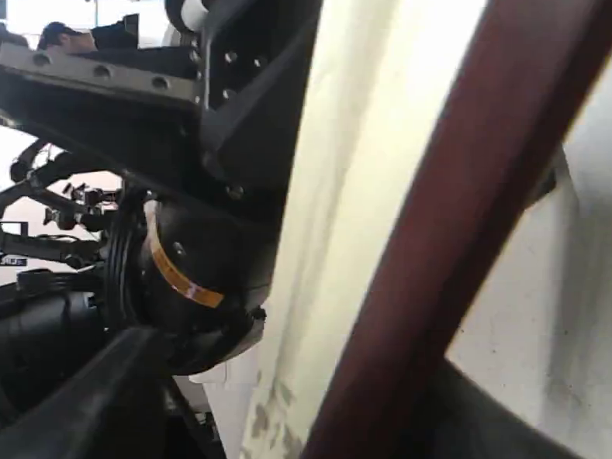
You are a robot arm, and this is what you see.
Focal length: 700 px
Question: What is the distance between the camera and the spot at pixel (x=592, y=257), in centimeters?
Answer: ~21.2 cm

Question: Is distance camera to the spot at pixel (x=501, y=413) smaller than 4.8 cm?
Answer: No

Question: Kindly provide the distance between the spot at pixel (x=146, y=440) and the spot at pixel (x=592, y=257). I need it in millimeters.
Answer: ~154 mm

